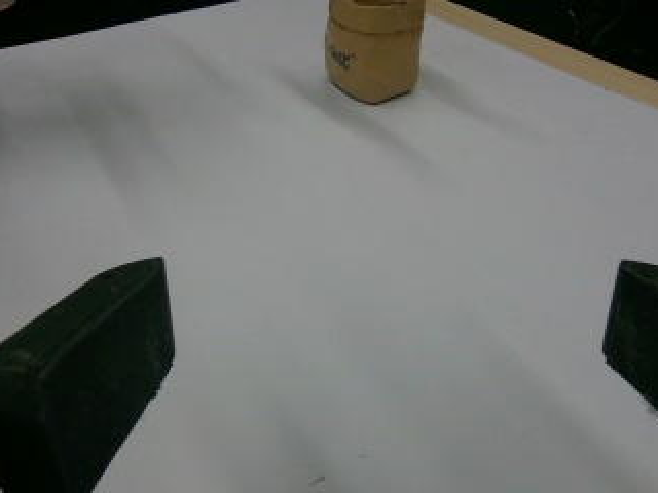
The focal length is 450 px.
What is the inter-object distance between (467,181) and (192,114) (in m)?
0.226

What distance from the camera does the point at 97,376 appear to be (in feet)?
0.220

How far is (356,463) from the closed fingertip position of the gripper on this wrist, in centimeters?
9.6

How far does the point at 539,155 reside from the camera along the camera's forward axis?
30.9cm

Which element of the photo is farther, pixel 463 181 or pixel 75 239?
pixel 463 181

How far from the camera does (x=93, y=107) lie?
380mm

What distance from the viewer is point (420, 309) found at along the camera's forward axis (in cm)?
22.0

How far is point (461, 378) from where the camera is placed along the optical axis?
7.61 inches

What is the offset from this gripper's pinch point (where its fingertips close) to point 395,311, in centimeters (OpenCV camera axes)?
(2.0, 2.4, 10.9)

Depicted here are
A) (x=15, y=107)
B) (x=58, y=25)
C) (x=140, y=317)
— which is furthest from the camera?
(x=58, y=25)

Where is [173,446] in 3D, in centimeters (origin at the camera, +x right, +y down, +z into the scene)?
(-6.2, 8.0, 18.0)

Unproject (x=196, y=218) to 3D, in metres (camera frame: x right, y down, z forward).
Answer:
(-0.081, -0.017, 0.277)

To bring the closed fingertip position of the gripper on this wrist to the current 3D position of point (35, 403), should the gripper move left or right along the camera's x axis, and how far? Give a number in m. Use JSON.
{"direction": "left", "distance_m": 0.050}

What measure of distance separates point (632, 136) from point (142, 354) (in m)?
0.367

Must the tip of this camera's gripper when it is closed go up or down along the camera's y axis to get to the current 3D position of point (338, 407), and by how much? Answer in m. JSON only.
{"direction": "down", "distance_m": 0.059}

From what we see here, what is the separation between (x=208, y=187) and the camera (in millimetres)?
298

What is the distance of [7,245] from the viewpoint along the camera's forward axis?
26.8cm

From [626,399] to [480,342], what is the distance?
6.3cm

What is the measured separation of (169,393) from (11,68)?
417 mm

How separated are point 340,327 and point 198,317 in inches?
2.79

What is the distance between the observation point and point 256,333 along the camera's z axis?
216 mm

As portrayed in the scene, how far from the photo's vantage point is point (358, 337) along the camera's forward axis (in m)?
0.211

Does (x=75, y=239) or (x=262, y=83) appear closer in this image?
(x=75, y=239)

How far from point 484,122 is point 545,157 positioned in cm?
5.9

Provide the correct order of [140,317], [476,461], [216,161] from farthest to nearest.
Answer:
[216,161] > [476,461] > [140,317]

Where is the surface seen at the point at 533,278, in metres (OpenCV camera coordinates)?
(0.108, 0.017, 0.231)
